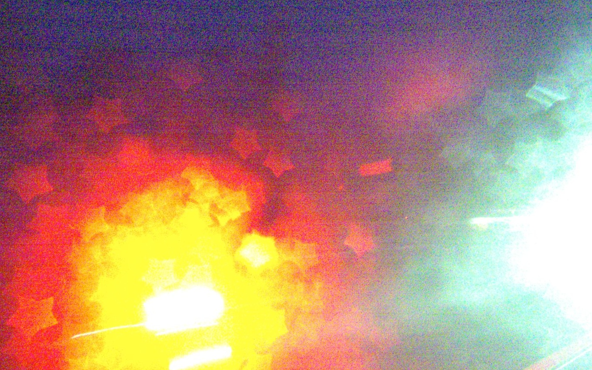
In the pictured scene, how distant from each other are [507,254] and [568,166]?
130 feet

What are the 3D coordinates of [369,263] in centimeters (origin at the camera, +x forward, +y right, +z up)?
(1050, 180, -187)

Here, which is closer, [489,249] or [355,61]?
[355,61]

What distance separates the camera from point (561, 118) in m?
45.4

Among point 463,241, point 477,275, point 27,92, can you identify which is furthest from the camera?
point 27,92

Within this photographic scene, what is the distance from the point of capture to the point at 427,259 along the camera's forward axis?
11310 mm

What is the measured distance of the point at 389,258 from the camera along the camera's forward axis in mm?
11485

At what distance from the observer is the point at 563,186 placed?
1798 inches

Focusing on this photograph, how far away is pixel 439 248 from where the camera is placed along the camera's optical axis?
13.9 m

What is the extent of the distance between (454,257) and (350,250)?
10.2 feet

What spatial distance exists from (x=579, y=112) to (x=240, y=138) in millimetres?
35405

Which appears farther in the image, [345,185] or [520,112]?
[520,112]

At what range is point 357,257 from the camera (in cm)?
1164

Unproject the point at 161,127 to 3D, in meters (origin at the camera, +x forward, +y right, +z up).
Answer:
(30.70, -9.52, 3.86)

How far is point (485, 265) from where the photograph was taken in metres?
10.2

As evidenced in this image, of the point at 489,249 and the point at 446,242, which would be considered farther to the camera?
the point at 446,242

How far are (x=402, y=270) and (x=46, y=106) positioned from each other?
21.4 metres

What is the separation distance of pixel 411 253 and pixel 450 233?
915cm

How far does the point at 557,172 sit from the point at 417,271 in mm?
42243

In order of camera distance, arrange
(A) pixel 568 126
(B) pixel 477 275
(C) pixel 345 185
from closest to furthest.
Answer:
(C) pixel 345 185, (B) pixel 477 275, (A) pixel 568 126

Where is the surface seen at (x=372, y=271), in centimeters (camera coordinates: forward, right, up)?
(929, 167, -182)

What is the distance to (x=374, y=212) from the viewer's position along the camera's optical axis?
105 feet

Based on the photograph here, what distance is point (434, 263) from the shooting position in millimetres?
10602
